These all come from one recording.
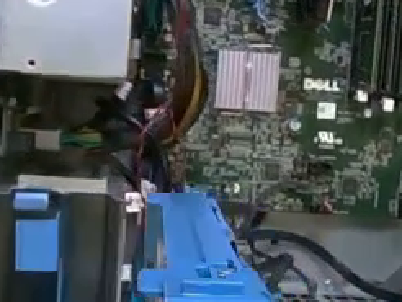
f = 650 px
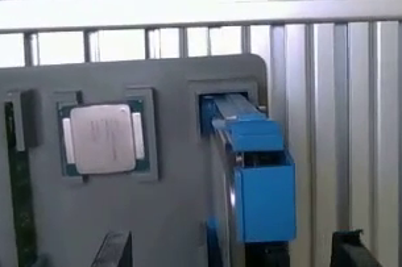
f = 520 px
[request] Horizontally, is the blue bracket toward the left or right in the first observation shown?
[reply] left
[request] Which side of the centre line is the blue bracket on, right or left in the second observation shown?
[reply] right
